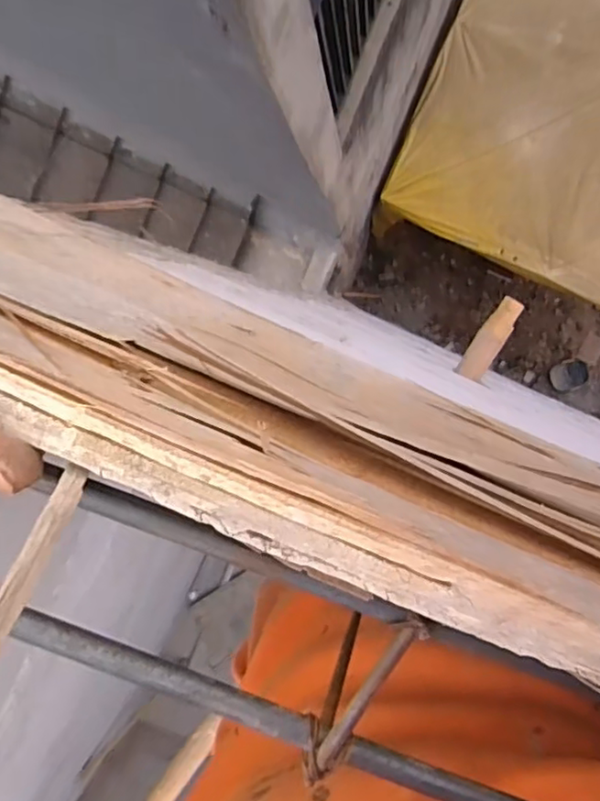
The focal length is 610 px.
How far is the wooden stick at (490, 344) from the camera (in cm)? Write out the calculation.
Edges: (516, 299), (465, 378)
Physical size ≈ 22.8 cm
Size in the image = √((516 − 465)² + (378 − 299)²) = 94 px
Distance from the camera = focal length × physical size / size in the image = 610 × 22.8 / 94 = 148.0 cm
